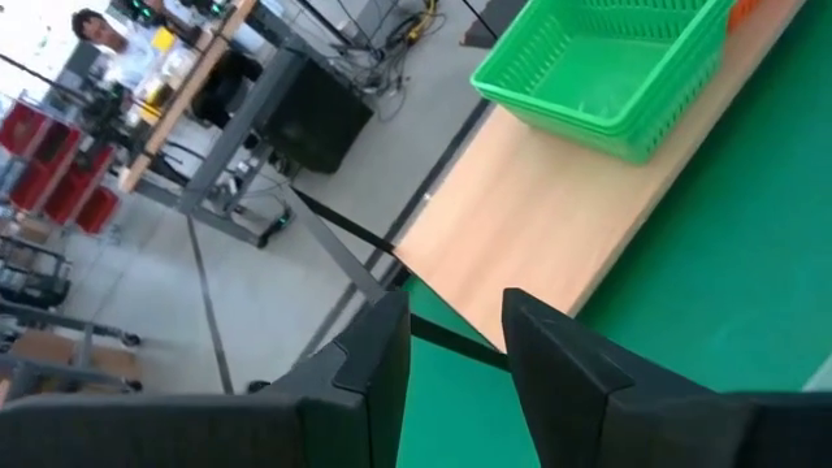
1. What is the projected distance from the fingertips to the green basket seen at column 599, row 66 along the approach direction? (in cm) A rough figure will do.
28 cm
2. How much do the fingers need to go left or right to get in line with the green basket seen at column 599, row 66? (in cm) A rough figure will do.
Right 14 cm
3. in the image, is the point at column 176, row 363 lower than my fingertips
Yes
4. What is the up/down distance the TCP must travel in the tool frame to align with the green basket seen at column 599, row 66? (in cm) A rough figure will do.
Up 7 cm
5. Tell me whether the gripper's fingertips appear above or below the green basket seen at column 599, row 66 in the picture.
Below
